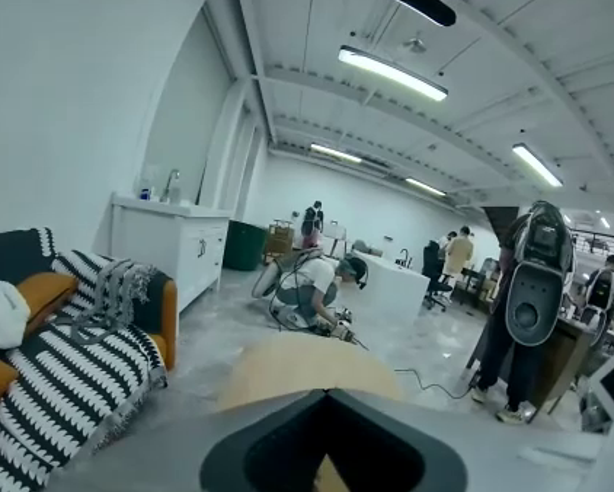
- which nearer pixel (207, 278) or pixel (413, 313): pixel (207, 278)
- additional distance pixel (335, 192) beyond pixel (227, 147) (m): 1.87
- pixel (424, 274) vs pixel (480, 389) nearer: pixel (480, 389)
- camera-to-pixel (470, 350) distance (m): 1.89
